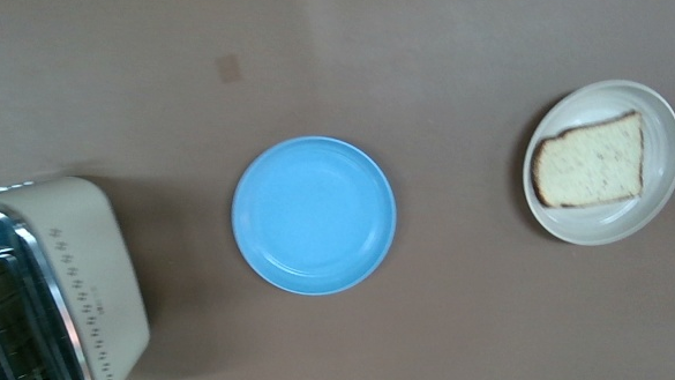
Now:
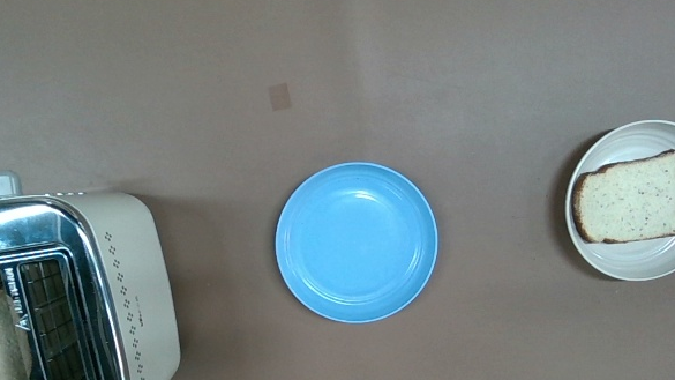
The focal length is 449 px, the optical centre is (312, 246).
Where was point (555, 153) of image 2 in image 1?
[516, 117]
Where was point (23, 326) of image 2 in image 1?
out of view
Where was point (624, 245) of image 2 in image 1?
[582, 209]
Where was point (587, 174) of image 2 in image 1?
[547, 140]
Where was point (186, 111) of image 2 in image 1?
[132, 87]
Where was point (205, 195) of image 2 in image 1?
[161, 174]
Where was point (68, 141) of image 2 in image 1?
[13, 124]
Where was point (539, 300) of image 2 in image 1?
[498, 265]
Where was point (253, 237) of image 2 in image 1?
[212, 214]
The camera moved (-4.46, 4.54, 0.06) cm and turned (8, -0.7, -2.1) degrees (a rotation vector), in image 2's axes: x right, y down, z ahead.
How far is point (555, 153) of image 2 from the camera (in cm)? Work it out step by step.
Match in image 1: (516, 117)
Lens distortion: small
Without the rotation = (516, 117) rotated by (-8, 0.7, 2.1) degrees = (520, 190)
Parallax in y = 190 - 153 = 37 px
Pixels from centre = 190 - 246 = -56 px
Depth = (focal length * move down - pixels from centre * move ahead) / parallax = (449 * 4.54 - (-56) * 0.06) / 37 = (2038.46 - (-3.36)) / 37 = 2041.82 / 37 = 55.2 cm
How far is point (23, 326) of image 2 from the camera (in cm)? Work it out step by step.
Match in image 1: out of view, so can't triangulate
Depth by eye ~ 39.1 cm
